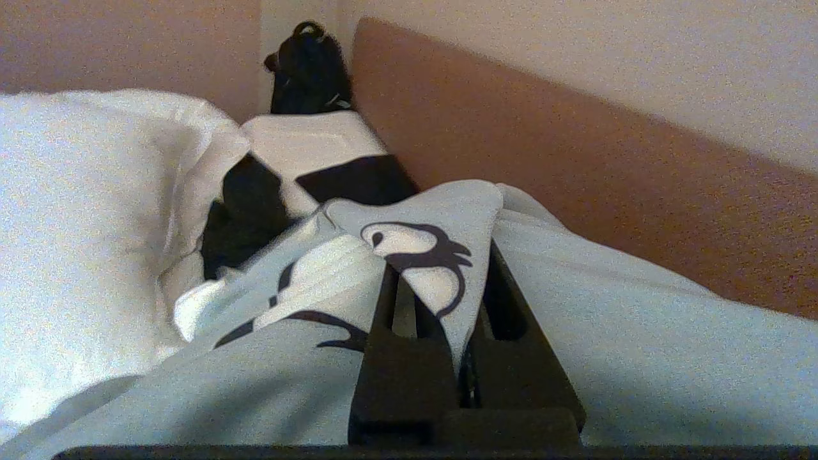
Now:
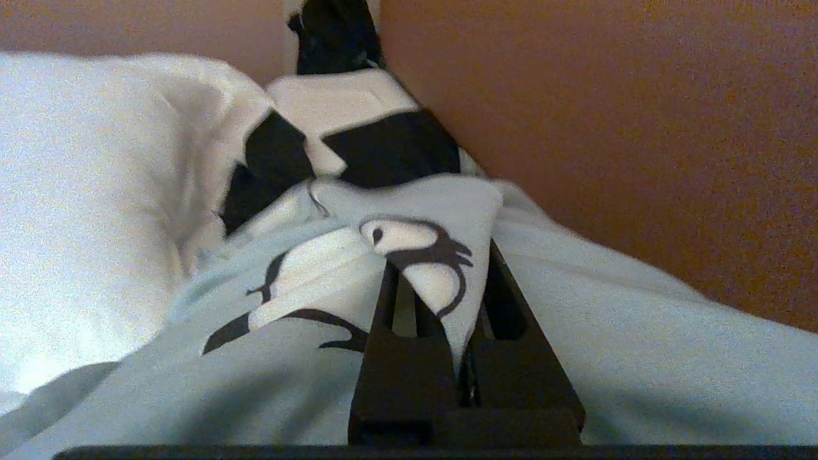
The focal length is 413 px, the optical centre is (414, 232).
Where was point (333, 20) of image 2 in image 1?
[307, 63]
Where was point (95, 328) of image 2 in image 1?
[87, 361]
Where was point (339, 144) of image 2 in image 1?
[312, 186]
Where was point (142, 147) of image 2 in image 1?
[128, 190]
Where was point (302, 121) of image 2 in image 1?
[278, 162]
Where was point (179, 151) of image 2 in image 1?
[163, 192]
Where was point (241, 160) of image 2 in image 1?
[219, 197]
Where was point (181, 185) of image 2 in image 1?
[164, 224]
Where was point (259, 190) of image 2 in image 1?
[237, 229]
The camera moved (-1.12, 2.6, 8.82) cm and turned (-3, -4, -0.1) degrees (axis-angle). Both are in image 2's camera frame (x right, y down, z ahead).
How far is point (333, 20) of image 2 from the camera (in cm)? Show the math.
Match in image 1: (307, 63)
Lens distortion: small
Corrected for the turn = (307, 63) rotated by (3, 4, 0.1) degrees = (335, 40)
Disparity in y = 40 − 20 = 20 px
Pixels from centre = 40 − 232 = -192 px
Depth = (focal length × move down − pixels from centre × move ahead) ÷ disparity = (413 × 2.6 − (-192) × 8.82) ÷ 20 = (1073.8 − (-1693.44)) ÷ 20 = 2767.24 ÷ 20 = 138.4 cm
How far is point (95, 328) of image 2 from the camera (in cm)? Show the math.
Match in image 1: (87, 361)
Lens distortion: small
Corrected for the turn = (87, 361) rotated by (3, 4, 0.1) degrees = (135, 331)
Disparity in x = 135 − 95 = 40 px
Pixels from centre = 135 − 414 = -279 px
Depth = (focal length × move right − pixels from centre × move ahead) ÷ disparity = (413 × (-1.12) − (-279) × 8.82) ÷ 40 = (-462.56 − (-2460.78)) ÷ 40 = 1998.22 ÷ 40 = 50.0 cm
